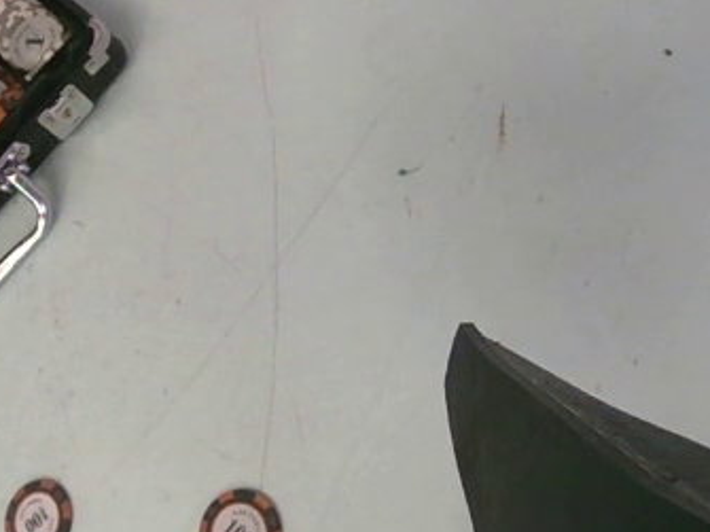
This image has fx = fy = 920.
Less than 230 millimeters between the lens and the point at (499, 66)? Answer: Nope
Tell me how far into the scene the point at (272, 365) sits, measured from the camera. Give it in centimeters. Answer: 43.4 centimeters
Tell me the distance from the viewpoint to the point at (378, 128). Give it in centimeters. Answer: 45.9 centimeters
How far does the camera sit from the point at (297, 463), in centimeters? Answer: 41.5 centimeters
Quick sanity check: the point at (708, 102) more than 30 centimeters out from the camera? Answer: Yep
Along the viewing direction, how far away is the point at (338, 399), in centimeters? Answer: 42.0 centimeters
